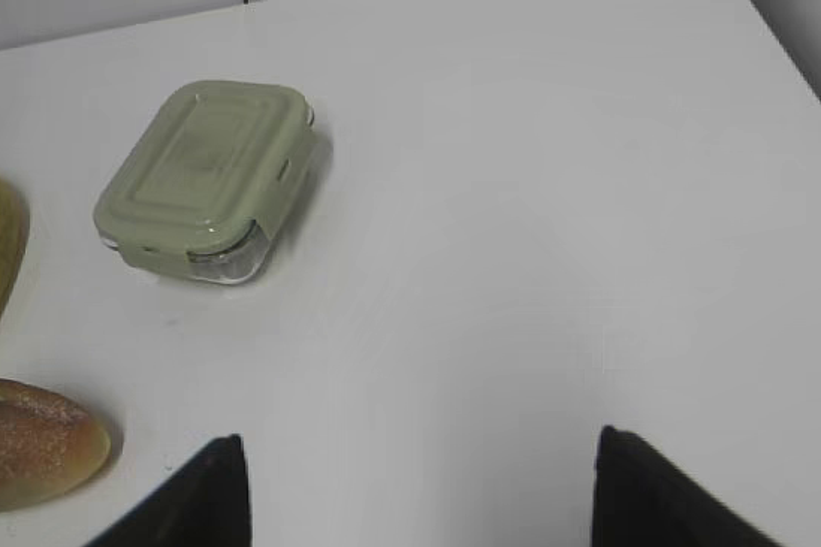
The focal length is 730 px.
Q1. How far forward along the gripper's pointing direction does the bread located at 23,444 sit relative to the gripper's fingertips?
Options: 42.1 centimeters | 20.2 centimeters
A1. 20.2 centimeters

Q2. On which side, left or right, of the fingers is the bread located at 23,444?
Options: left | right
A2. left

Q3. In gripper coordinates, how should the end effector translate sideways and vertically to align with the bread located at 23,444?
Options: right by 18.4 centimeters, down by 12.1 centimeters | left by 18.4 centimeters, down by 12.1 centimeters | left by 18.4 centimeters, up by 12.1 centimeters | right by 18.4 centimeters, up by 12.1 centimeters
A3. left by 18.4 centimeters, down by 12.1 centimeters

